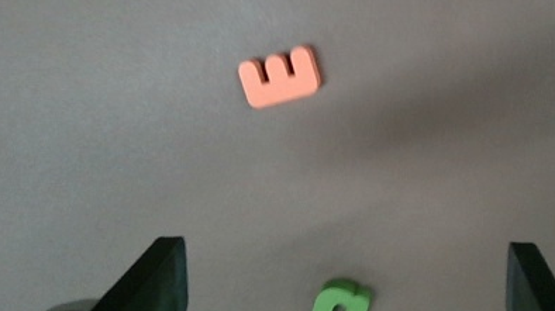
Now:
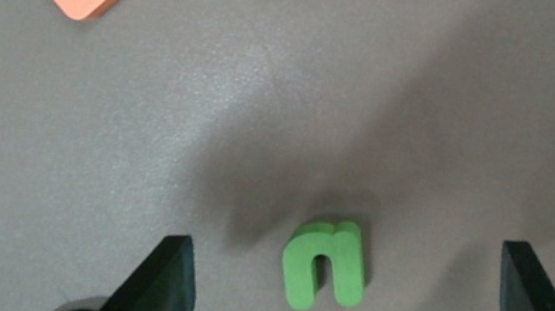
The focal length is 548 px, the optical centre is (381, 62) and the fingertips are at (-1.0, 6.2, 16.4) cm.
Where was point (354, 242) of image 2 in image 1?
[364, 304]
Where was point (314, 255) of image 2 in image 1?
[336, 303]
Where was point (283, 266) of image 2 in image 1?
[314, 303]
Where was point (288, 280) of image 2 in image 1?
out of view
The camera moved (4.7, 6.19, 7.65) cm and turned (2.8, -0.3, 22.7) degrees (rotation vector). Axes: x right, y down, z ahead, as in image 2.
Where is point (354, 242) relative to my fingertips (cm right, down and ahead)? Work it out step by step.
Same point in image 1: (364, 304)
Lens distortion: small
Corrected for the turn = (364, 304) rotated by (-2.8, 0.3, -22.7) degrees = (469, 323)
Parallax in x = 469 - 354 = 115 px
Pixels from centre = 469 - 381 = 88 px
Depth = (focal length * move right - pixels from centre * move ahead) / parallax = (548 * 4.7 - 88 * 7.65) / 115 = (2575.6 - 673.2) / 115 = 1902.4 / 115 = 16.5 cm
Right of the camera = (x - centre x) * depth / focal length = (354 - 381) * 16.5 / 548 = -0.8 cm
Down from the camera = (y - centre y) * depth / focal length = (242 - 62) * 16.5 / 548 = 5.4 cm
Offset = (right, down, depth) - fingertips = (-0.8, 5.4, 16.5) - (-1.0, 6.2, 16.4) = (0.2, -0.8, 0.1) cm
Would the fingertips close on that exact spot? yes
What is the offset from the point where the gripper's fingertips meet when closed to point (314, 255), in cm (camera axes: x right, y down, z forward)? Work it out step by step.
Same point in image 1: (336, 303)
Lens distortion: small
Corrected for the turn = (336, 303) rotated by (-2.8, 0.3, -22.7) degrees = (442, 333)
Parallax in x = 442 - 314 = 128 px
Pixels from centre = 442 - 381 = 61 px
Depth = (focal length * move right - pixels from centre * move ahead) / parallax = (548 * 4.7 - 61 * 7.65) / 128 = (2575.6 - 466.65) / 128 = 2108.95 / 128 = 16.5 cm
Right of the camera = (x - centre x) * depth / focal length = (314 - 381) * 16.5 / 548 = -2.0 cm
Down from the camera = (y - centre y) * depth / focal length = (255 - 62) * 16.5 / 548 = 5.8 cm
Offset = (right, down, depth) - fingertips = (-2.0, 5.8, 16.5) - (-1.0, 6.2, 16.4) = (-1.0, -0.4, 0.1) cm
Would the fingertips close on that exact spot? yes
